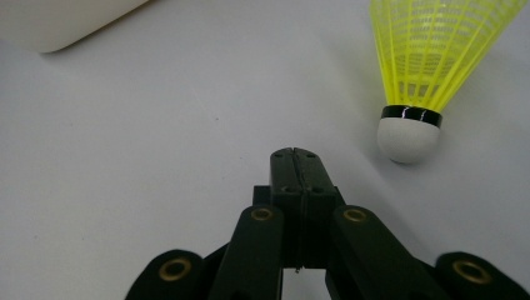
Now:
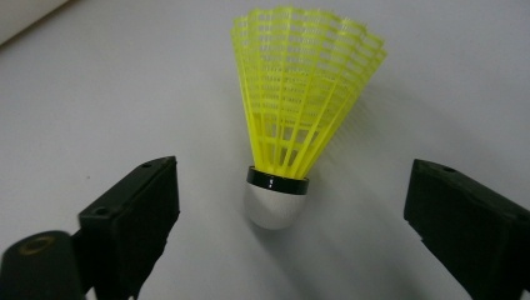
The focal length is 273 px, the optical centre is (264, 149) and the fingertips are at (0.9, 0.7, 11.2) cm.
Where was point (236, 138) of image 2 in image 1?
[357, 92]
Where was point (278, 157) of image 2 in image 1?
[418, 92]
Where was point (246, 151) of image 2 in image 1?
[367, 104]
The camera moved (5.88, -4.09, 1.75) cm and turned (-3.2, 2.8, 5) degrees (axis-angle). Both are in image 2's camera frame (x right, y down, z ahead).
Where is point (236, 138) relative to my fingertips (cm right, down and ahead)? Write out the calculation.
Match in image 1: (357, 92)
Lens distortion: small
Corrected for the turn = (357, 92) rotated by (3.2, -2.8, -5) degrees = (338, 70)
Disparity in x = 338 - 236 = 102 px
Pixels from centre = 338 - 264 = 74 px
Depth = (focal length × move right - pixels from centre × move ahead) / disparity = (273 × 5.88 - 74 × 1.75) / 102 = (1605.24 - 129.5) / 102 = 1475.74 / 102 = 14.5 cm
Right of the camera = (x - centre x) × depth / focal length = (236 - 264) × 14.5 / 273 = -1.5 cm
Down from the camera = (y - centre y) × depth / focal length = (138 - 149) × 14.5 / 273 = -0.6 cm
From the fingertips = (right, down, depth) - fingertips = (-1.5, -0.6, 14.5) - (0.9, 0.7, 11.2) = (-2.4, -1.3, 3.3) cm
Is that point where the fingertips would close? no
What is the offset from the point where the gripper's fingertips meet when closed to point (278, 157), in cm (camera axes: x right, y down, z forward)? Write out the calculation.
Match in image 1: (418, 92)
Lens distortion: small
Corrected for the turn = (418, 92) rotated by (3.2, -2.8, -5) degrees = (397, 65)
Disparity in x = 397 - 278 = 119 px
Pixels from centre = 397 - 264 = 133 px
Depth = (focal length × move right - pixels from centre × move ahead) / disparity = (273 × 5.88 - 133 × 1.75) / 119 = (1605.24 - 232.75) / 119 = 1372.49 / 119 = 11.5 cm
Right of the camera = (x - centre x) × depth / focal length = (278 - 264) × 11.5 / 273 = 0.6 cm
Down from the camera = (y - centre y) × depth / focal length = (157 - 149) × 11.5 / 273 = 0.3 cm
From the fingertips = (right, down, depth) - fingertips = (0.6, 0.3, 11.5) - (0.9, 0.7, 11.2) = (-0.3, -0.4, 0.3) cm
Is that point where the fingertips would close? yes
